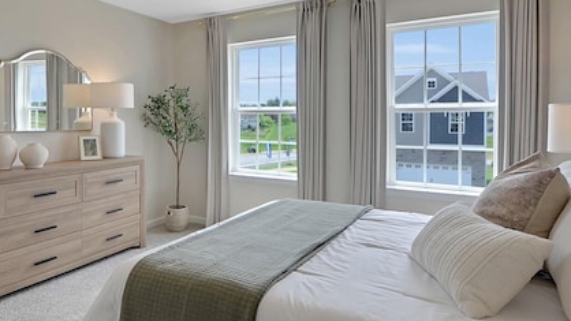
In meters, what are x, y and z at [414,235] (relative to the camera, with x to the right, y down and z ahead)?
(0.62, 0.37, 2.14)

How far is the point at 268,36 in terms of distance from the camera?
4316mm

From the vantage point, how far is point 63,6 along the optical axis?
3.34 meters

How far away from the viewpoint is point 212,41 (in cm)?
446

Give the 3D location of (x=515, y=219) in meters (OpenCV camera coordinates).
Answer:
(0.85, 0.22, 1.67)

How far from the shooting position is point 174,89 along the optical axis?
4568mm

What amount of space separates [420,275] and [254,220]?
98cm

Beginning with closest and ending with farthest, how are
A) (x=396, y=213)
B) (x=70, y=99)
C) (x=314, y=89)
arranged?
1. (x=396, y=213)
2. (x=70, y=99)
3. (x=314, y=89)

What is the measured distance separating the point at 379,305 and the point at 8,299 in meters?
2.59

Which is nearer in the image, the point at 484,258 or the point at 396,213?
the point at 484,258

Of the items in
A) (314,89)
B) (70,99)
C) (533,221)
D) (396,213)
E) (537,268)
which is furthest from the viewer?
(314,89)

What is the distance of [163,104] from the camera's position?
4.33 m

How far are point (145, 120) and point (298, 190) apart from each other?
1874mm

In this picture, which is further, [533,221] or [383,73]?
[383,73]

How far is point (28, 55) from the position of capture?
3.04 metres

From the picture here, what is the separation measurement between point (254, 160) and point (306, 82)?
112 cm

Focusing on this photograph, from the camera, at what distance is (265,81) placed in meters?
4.50

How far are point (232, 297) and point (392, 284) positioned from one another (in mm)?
571

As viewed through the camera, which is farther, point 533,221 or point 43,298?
point 43,298

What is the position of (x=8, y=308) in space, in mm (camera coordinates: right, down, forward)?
(-1845, 988, 2488)

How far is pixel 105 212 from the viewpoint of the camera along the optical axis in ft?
11.1

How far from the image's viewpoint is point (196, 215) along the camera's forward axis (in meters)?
4.85

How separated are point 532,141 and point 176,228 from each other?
3386mm
